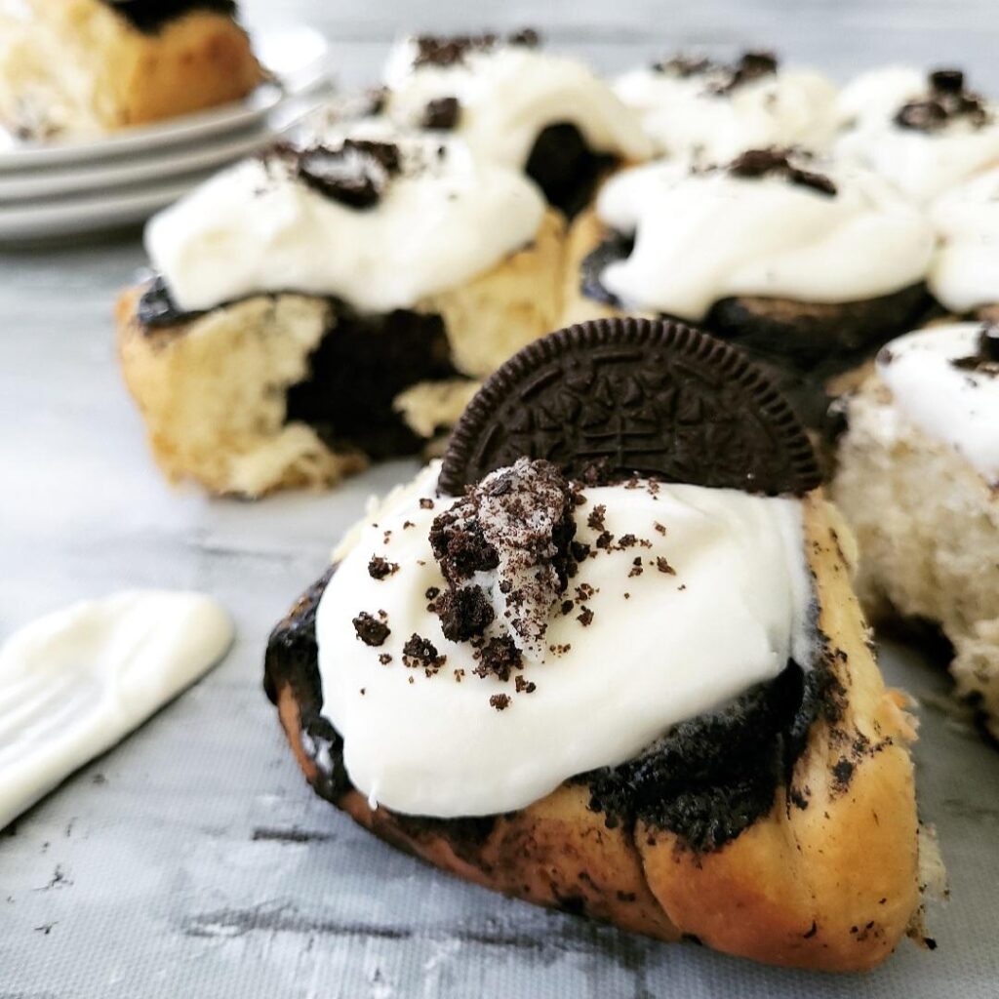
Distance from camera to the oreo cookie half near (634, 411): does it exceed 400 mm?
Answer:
no
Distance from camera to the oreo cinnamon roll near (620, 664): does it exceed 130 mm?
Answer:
yes
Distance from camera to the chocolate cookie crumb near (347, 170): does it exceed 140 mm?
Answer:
yes
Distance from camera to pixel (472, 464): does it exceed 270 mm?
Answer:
no
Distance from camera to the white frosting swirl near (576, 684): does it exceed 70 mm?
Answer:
yes
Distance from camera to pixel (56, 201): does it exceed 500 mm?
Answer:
no
